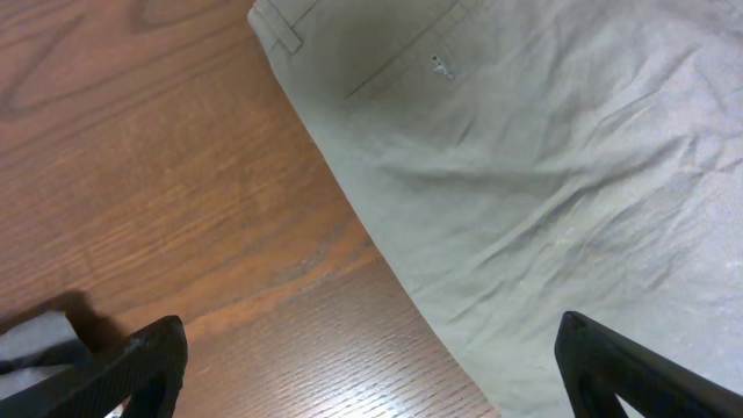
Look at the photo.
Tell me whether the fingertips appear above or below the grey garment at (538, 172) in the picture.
below
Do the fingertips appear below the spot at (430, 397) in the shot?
no
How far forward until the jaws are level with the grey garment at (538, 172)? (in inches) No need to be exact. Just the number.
7
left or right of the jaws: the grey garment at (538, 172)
right
